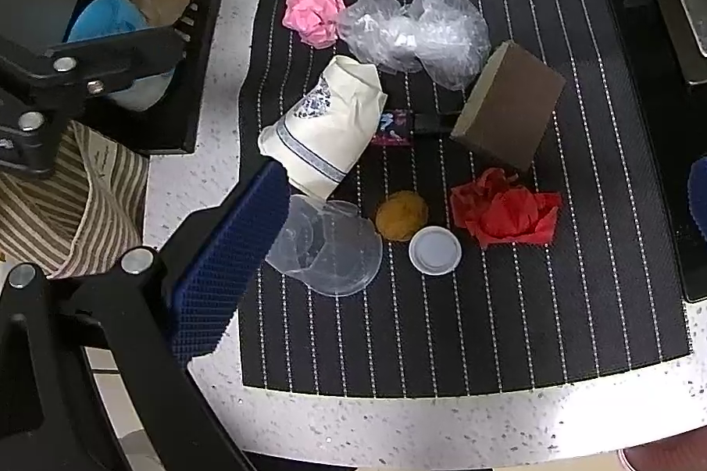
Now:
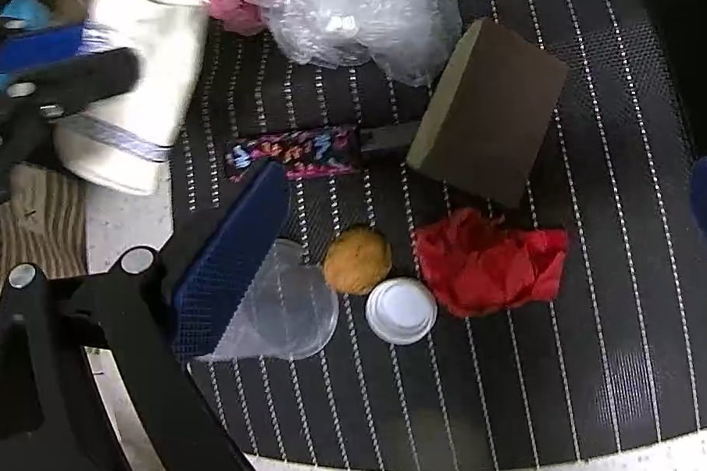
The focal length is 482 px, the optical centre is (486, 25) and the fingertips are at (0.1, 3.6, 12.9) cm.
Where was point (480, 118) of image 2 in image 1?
[504, 106]
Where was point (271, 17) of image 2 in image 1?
[350, 33]
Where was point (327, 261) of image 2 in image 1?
[378, 215]
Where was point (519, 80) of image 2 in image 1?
[531, 87]
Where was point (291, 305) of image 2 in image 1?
[343, 251]
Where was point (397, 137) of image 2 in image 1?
[437, 124]
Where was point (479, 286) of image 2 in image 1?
[500, 219]
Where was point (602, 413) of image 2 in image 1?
[585, 343]
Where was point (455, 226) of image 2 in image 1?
[482, 180]
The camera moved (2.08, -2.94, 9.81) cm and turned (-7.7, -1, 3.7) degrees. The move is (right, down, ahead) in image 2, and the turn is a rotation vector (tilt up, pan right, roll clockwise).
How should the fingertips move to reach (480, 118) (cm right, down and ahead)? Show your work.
Match in image 1: (504, 106)
Lens distortion: small
Corrected for the turn = (504, 106) rotated by (7.7, 1, -3.7) degrees = (515, 39)
Disparity in y = 39 - 118 = -79 px
Pixels from centre = 39 - 25 = 14 px
Depth = (focal length × move down - pixels from centre × move ahead) / disparity = (482 × (-2.94) - 14 × 9.81) / (-79) = (-1417.08 - 137.34) / (-79) = -1554.42 / (-79) = 19.7 cm
Right of the camera = (x - centre x) × depth / focal length = (480 - 486) × 19.7 / 482 = -0.2 cm
Down from the camera = (y - centre y) × depth / focal length = (118 - 25) × 19.7 / 482 = 3.8 cm
From the fingertips = (right, down, depth) - fingertips = (-0.2, 3.8, 19.7) - (0.1, 3.6, 12.9) = (-0.3, 0.2, 6.8) cm
Would the fingertips close on that exact spot? no
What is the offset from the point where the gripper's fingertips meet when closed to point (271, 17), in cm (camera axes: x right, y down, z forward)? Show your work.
Match in image 1: (350, 33)
Lens distortion: too large to triangulate
Depth by eye ≈ 23.8 cm
Right of the camera ≈ -11.4 cm
Down from the camera ≈ -0.4 cm
From the fingertips = (right, down, depth) - fingertips = (-11.4, -0.4, 23.8) - (0.1, 3.6, 12.9) = (-11.5, -4.0, 10.9) cm
Would the fingertips close on that exact spot? no
